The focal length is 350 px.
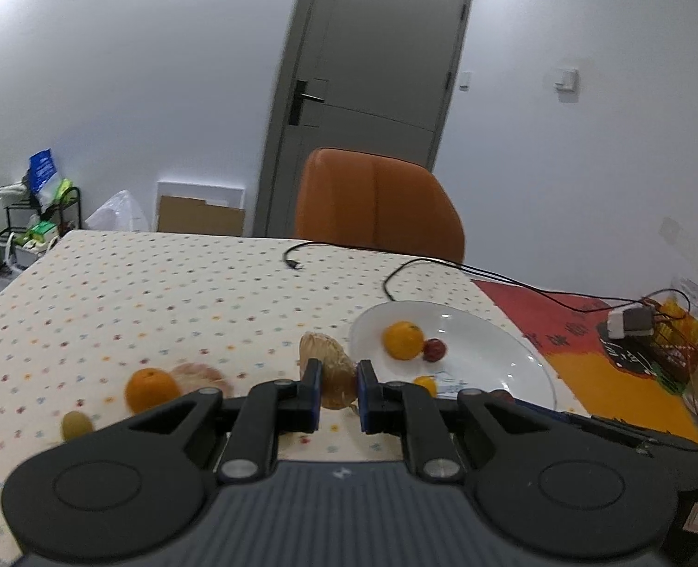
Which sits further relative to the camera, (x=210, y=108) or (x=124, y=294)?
(x=210, y=108)

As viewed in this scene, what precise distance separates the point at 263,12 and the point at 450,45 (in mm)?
988

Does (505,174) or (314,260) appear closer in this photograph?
(314,260)

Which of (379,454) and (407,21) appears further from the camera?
(407,21)

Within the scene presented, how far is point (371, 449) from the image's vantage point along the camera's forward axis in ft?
0.773

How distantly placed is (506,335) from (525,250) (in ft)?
2.958

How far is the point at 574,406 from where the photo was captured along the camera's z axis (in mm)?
314

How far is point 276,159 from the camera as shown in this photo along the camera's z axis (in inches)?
62.86

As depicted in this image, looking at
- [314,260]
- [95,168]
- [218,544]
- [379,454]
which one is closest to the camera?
[218,544]

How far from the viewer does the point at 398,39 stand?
143.1cm

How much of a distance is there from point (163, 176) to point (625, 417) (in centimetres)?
188.7

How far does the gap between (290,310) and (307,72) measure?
148.7 cm

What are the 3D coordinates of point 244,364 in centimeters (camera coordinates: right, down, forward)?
(-9.2, 7.2, 29.1)

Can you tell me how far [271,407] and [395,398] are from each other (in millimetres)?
40

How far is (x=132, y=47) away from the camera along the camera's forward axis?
113.3 cm

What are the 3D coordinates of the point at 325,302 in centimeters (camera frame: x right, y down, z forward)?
(-2.9, 2.3, 41.9)

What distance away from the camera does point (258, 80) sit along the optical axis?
55.09 inches

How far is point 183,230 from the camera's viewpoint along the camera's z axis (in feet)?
5.204

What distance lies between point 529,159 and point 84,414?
137.0 cm

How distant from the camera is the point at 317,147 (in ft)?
5.320

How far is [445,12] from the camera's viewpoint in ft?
4.544

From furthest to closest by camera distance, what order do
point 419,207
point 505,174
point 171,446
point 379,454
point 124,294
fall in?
point 505,174
point 419,207
point 124,294
point 379,454
point 171,446

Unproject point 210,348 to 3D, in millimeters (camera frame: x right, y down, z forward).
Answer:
(-128, 60, 299)
